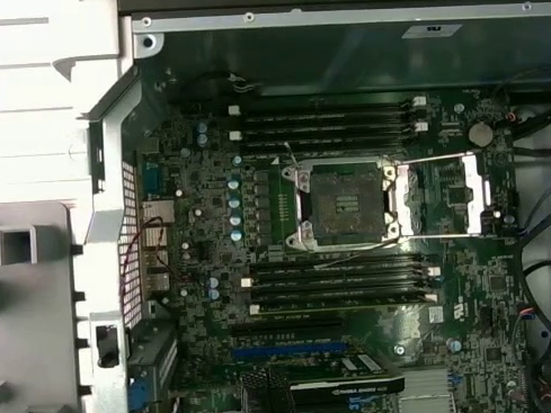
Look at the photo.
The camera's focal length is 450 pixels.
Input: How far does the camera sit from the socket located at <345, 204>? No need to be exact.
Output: 37 centimeters
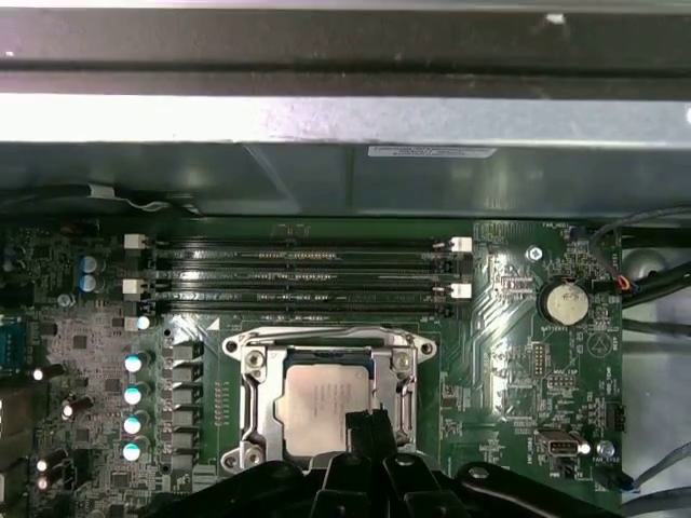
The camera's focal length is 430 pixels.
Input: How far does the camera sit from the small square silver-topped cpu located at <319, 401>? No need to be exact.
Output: 20 centimeters
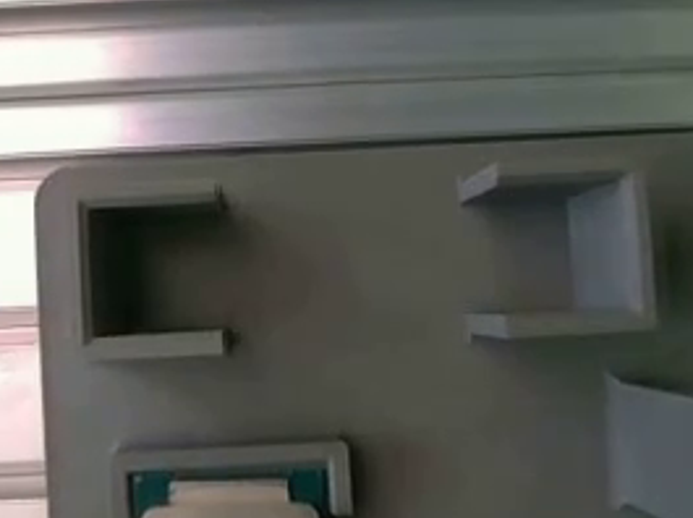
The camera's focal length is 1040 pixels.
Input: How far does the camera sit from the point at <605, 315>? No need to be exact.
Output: 23 centimeters
